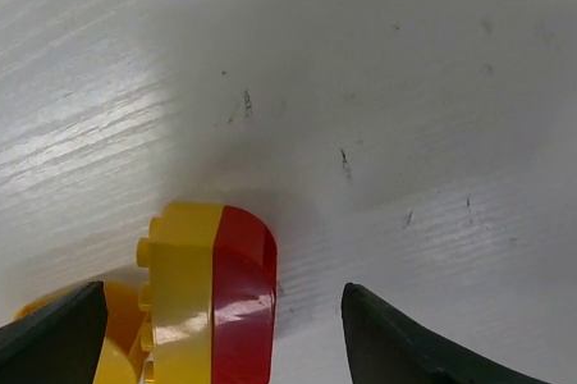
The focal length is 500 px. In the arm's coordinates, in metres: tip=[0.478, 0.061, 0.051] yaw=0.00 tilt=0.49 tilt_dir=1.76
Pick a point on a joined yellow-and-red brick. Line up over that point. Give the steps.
Joined yellow-and-red brick: pixel (209, 309)
Spot straight below the gripper: (221, 295)
Error right in the picture ~ -0.004 m
Error up in the picture ~ -0.004 m
Picture right, in the arm's axes = (cos(yaw), sin(yaw)) = (cos(0.00), sin(0.00)) = (1.000, 0.000)
Picture up, in the arm's axes = (-sin(yaw), cos(yaw)) = (0.000, 1.000)
Move = error right * picture right + error up * picture up = -0.004 * (1.000, 0.000) + (-0.004) * (0.000, 1.000) = (-0.004, -0.004) m
Target = tip + move = (0.478, 0.061) + (-0.004, -0.004) = (0.474, 0.057) m
Distance to move = sqrt((-0.004)**2 + (-0.004)**2) = 0.006 m
Lined up before moving (within 0.02 m)? 0.006 < 0.02, so yes
